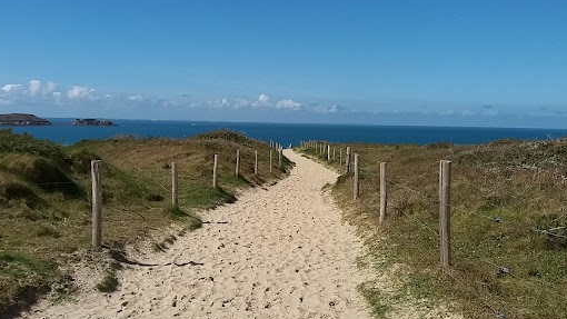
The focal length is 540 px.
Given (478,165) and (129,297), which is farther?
(478,165)

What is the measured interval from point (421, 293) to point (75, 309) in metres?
5.05

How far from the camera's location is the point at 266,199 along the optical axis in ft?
70.8

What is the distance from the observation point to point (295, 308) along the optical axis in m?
8.07

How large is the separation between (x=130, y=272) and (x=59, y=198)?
5977 millimetres

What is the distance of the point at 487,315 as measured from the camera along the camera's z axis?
6676 millimetres

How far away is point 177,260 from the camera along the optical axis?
1101cm

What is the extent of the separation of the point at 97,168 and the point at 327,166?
107ft

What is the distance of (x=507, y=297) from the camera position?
721 centimetres

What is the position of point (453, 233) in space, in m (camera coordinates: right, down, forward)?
(3.32, 1.46, 10.62)

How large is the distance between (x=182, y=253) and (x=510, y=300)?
6.88 m

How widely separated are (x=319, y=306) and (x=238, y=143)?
40077 mm

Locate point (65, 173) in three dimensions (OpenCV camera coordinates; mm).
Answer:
(-7009, 465, 17197)

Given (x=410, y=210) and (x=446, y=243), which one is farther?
(x=410, y=210)

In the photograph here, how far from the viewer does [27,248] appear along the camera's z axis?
9.79m

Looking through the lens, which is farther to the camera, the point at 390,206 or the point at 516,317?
the point at 390,206

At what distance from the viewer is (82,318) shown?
24.2 feet

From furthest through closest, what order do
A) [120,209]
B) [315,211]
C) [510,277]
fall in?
[315,211], [120,209], [510,277]

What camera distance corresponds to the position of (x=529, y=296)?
7.10m

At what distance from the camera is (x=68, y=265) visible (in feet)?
30.5

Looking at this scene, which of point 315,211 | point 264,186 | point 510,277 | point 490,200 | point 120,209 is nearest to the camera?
point 510,277

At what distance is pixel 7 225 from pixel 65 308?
15.3 feet

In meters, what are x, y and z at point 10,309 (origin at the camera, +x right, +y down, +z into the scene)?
(-3.68, 2.02, 7.21)
